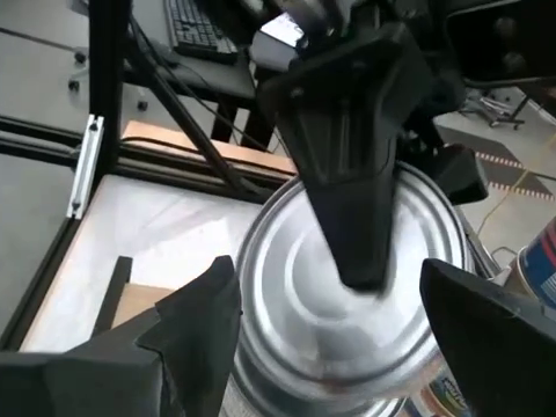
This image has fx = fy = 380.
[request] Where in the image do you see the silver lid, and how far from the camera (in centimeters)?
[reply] (x=287, y=278), 14.4 cm
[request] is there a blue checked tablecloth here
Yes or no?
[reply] no
